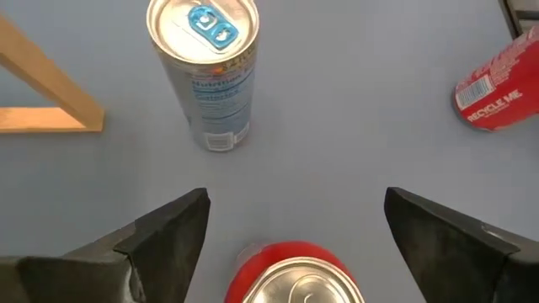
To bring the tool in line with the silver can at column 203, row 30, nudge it left.
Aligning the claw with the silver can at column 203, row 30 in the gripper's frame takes 4.3 cm left and 6.7 cm up.
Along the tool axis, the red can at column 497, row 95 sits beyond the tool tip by 15.1 cm.
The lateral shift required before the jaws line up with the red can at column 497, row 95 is 19.3 cm right.
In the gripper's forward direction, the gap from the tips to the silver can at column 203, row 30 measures 4.6 cm.
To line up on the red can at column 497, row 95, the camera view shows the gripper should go up.
